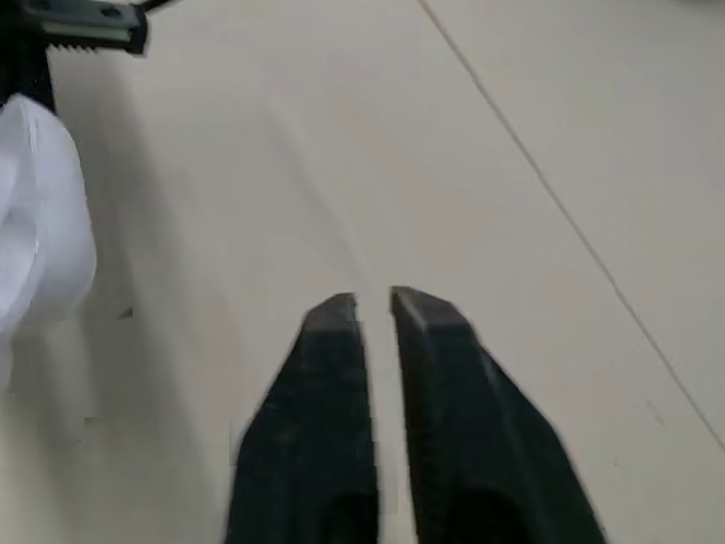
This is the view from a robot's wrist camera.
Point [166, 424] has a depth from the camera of 199 mm.
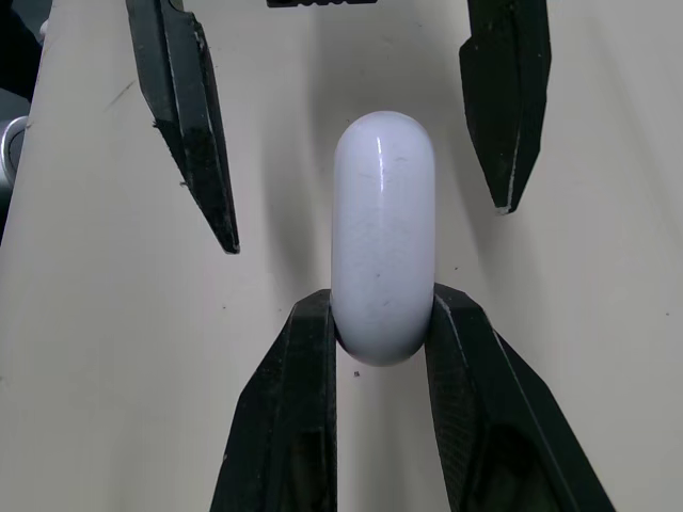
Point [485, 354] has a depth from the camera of 67 mm.
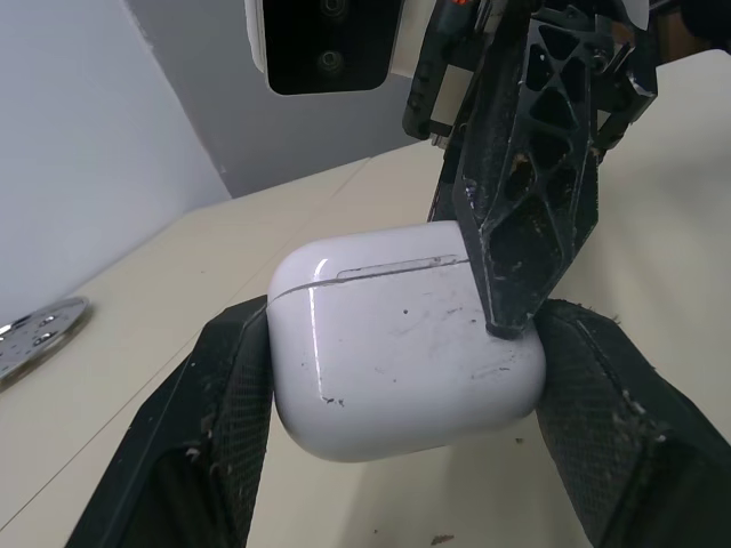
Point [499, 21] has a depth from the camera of 100 mm.
